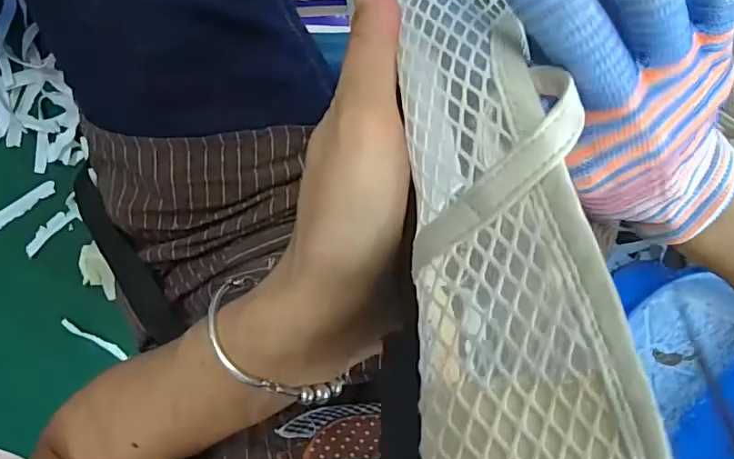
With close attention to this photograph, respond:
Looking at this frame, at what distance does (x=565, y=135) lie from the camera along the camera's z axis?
0.422 feet

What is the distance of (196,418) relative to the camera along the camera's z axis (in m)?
0.224

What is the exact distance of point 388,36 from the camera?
16.5 cm

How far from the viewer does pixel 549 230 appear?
126 mm

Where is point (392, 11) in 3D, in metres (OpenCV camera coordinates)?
(0.009, -0.069, 0.167)

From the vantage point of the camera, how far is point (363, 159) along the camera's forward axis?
0.502ft

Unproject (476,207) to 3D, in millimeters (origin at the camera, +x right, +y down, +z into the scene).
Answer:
(27, -6, 136)

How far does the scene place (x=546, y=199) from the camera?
0.129m

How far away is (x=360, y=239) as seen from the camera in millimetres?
153

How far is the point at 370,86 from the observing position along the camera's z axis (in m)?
0.159

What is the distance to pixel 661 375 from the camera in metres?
0.976
